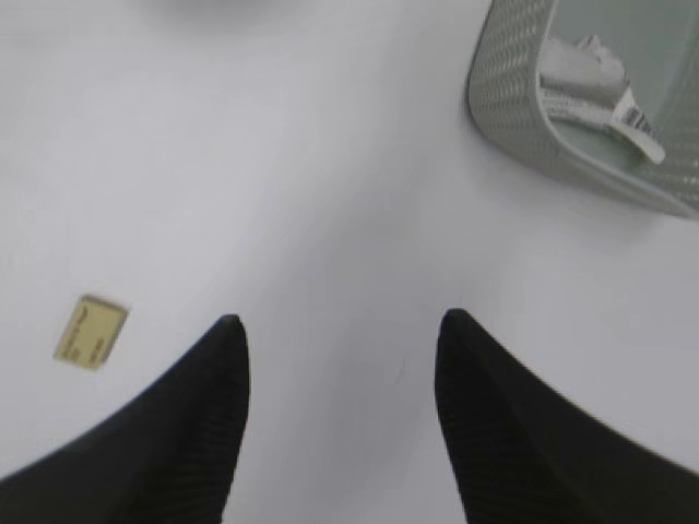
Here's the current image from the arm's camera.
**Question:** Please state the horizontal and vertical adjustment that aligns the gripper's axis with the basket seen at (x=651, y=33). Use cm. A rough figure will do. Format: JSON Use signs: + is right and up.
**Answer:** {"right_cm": 18, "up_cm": 5}

